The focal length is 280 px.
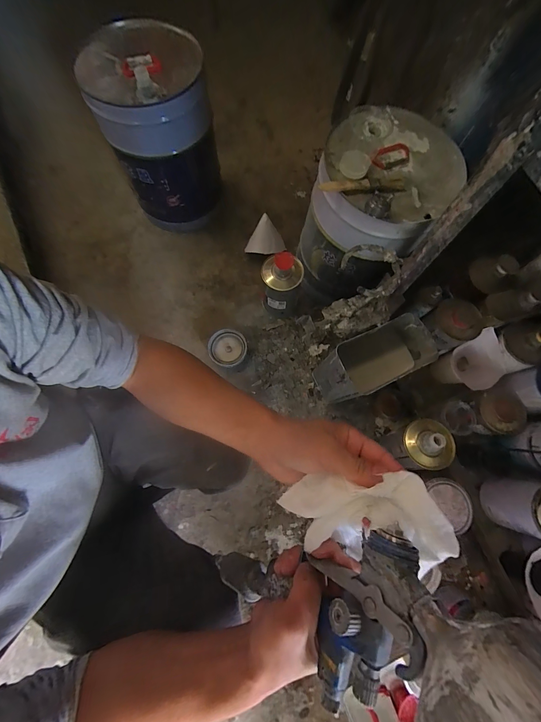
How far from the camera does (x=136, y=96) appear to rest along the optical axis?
0.540 metres

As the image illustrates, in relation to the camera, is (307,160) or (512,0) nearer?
(512,0)

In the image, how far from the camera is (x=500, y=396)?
2.045 feet

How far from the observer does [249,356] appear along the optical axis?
0.767 metres

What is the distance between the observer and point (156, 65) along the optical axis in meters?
0.549

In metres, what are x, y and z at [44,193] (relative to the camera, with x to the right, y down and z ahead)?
(-0.674, -0.500, 0.845)

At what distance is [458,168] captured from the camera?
526 mm

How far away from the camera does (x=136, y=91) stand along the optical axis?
0.545 m

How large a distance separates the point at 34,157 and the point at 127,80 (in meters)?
0.526

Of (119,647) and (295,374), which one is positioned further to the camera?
(295,374)

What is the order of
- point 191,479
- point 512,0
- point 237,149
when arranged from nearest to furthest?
point 191,479
point 512,0
point 237,149

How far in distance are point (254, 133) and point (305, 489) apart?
3.827ft

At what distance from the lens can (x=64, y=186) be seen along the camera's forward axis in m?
0.867

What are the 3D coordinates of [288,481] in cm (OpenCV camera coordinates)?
(1.7, 11.7, 27.5)

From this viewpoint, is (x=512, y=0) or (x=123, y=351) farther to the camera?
(x=512, y=0)

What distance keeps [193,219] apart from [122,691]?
90.7 centimetres

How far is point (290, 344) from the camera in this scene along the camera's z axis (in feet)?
2.555

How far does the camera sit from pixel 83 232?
85.3 centimetres

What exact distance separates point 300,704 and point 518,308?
0.930m

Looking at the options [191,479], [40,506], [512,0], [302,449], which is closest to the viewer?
[302,449]

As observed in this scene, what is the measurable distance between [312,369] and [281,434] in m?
0.513

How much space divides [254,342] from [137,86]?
571 mm

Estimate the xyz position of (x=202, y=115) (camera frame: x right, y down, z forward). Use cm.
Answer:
(-14.8, -53.8, 62.1)
